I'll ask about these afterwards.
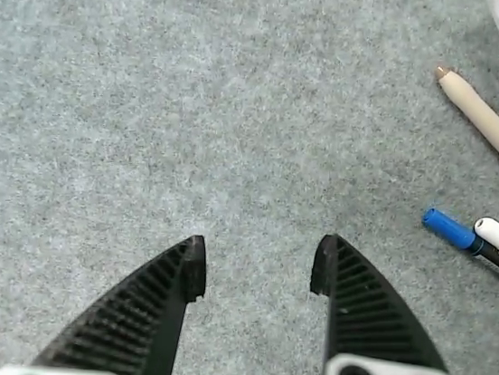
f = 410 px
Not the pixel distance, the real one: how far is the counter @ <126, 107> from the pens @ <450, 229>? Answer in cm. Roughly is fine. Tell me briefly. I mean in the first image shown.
Roughly 18 centimeters in a straight line.
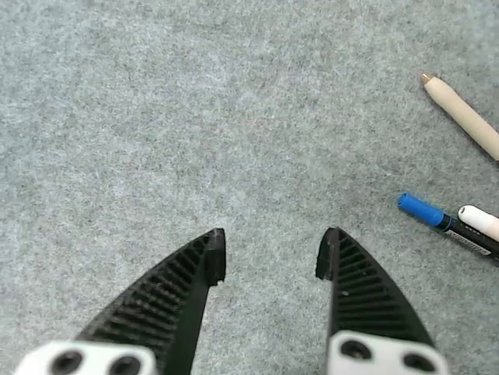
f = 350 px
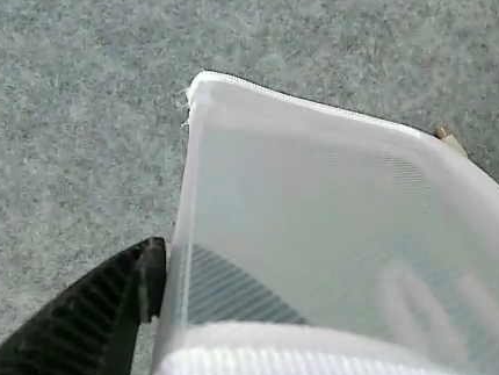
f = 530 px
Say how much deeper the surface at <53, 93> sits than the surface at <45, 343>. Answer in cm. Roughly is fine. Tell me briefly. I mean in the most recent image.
15 centimeters more distance.
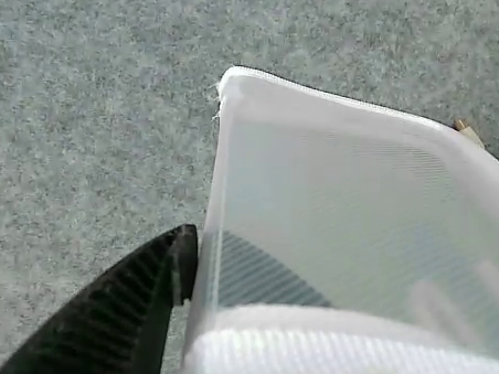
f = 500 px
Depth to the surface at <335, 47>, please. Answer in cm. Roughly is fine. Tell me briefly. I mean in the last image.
Roughly 25 centimeters.
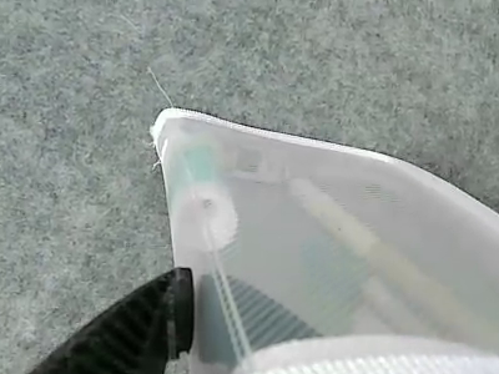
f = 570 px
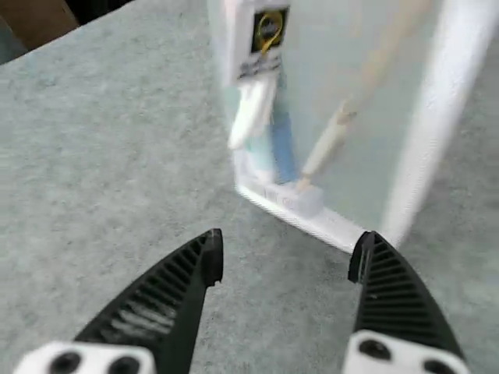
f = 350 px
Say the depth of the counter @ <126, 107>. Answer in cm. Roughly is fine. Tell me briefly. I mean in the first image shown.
Maybe 22 centimeters.
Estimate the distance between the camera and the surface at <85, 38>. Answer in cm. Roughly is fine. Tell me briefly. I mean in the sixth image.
The camera is 41 centimeters from the surface at <85, 38>.
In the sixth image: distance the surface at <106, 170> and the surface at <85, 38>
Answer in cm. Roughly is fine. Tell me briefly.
I get 20 centimeters.
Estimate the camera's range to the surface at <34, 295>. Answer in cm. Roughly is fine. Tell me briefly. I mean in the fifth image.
Depth: 26 centimeters.
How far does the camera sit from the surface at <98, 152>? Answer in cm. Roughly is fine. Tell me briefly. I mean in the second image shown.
Its depth is about 23 centimeters.
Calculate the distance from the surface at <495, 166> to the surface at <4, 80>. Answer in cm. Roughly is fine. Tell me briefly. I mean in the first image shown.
Estimated: 27 centimeters.
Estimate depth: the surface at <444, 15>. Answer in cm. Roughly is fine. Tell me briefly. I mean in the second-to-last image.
That's 30 centimeters.
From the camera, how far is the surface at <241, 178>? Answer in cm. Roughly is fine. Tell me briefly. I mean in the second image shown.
23 centimeters from the camera.
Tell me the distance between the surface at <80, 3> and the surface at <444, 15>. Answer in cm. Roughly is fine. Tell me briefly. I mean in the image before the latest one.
That's roughly 18 centimeters.
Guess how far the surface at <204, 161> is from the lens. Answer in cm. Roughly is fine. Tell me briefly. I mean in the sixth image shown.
It's 29 centimeters away.
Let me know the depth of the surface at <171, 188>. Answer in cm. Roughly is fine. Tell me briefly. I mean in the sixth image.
28 centimeters or so.
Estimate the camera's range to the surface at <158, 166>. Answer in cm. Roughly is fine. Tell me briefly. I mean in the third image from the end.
Close to 26 centimeters.
